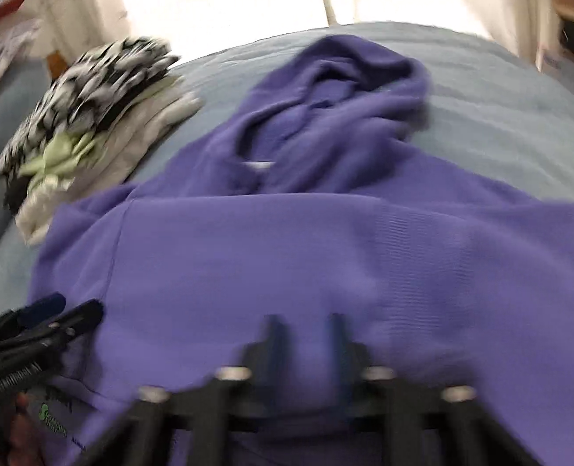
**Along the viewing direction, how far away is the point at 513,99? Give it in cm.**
approx. 24.3 centimetres

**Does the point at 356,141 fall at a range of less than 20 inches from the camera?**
yes

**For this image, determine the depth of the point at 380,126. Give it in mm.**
approx. 173 millimetres

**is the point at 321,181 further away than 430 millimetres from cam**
no

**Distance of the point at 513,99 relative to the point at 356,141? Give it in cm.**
approx. 30.5 centimetres

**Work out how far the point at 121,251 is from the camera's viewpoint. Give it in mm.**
approx. 177 millimetres

